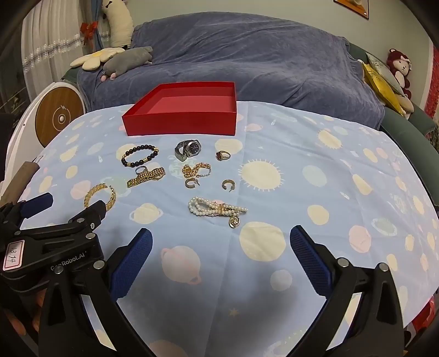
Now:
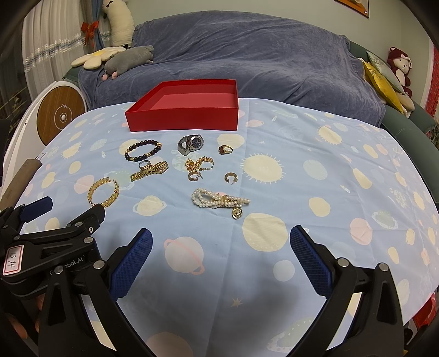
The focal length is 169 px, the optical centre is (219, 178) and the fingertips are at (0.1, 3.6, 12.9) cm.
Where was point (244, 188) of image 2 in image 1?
[242, 196]
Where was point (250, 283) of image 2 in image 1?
[247, 293]
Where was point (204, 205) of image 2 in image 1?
[201, 213]
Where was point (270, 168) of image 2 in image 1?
[268, 175]
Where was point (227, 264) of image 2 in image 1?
[224, 274]
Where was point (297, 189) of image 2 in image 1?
[296, 197]
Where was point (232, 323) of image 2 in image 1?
[228, 331]
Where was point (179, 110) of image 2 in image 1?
[176, 114]
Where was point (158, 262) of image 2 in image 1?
[154, 272]
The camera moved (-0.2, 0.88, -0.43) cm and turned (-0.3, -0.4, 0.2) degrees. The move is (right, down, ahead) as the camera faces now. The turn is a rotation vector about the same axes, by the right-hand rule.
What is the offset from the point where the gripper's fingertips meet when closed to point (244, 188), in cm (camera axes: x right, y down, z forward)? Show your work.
Match in image 1: (242, 196)
Lens distortion: small
Without the rotation = (242, 196) rotated by (0.3, 0.4, -0.2) degrees = (243, 195)
Disparity in y = 195 − 188 = 7 px, too small to triangulate
Depth ≈ 22.6 cm
Right of the camera = (x − centre x) × depth / focal length = (244 − 219) × 22.6 / 169 = 3.3 cm
Down from the camera = (y − centre y) × depth / focal length = (188 − 178) × 22.6 / 169 = 1.3 cm
From the fingertips = (right, down, depth) − fingertips = (3.3, 1.3, 22.6) − (0.1, 3.6, 12.9) = (3.2, -2.3, 9.7) cm
Would closing now pinch that exact spot? no
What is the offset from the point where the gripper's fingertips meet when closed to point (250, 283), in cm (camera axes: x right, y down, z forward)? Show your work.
Match in image 1: (247, 293)
Lens distortion: too large to triangulate
Depth ≈ 14.1 cm
Right of the camera ≈ 3.0 cm
Down from the camera ≈ 10.3 cm
From the fingertips = (right, down, depth) − fingertips = (3.0, 10.3, 14.1) − (0.1, 3.6, 12.9) = (2.9, 6.7, 1.2) cm
Would closing now pinch that exact spot? no
